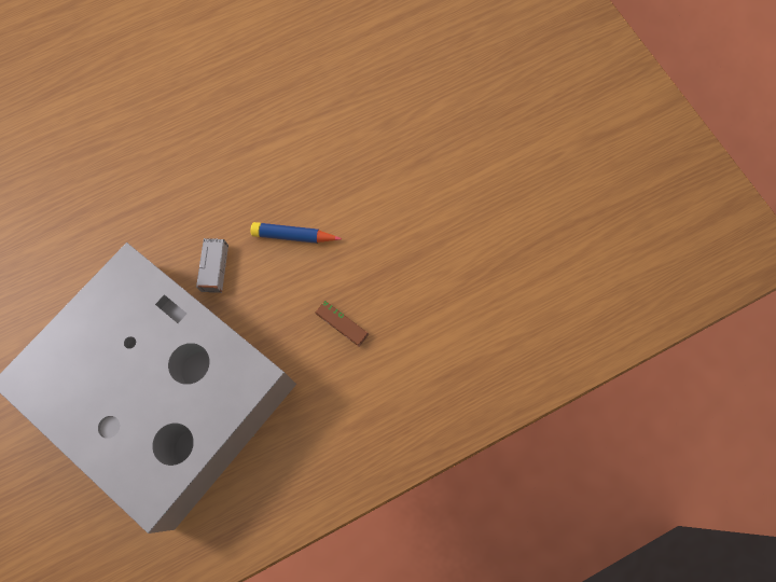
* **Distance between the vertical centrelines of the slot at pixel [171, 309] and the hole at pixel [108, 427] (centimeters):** 11
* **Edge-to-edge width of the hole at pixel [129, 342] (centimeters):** 1
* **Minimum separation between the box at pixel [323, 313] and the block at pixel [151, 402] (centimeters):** 6
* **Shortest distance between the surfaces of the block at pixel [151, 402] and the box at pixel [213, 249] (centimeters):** 1
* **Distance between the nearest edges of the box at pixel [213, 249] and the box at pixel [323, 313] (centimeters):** 10
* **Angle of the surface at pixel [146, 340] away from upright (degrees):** 90
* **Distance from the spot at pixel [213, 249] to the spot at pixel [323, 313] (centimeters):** 13
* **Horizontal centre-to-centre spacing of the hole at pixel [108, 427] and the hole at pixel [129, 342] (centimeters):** 7
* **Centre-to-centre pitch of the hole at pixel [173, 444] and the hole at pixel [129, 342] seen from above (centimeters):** 10
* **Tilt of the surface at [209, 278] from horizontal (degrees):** 0
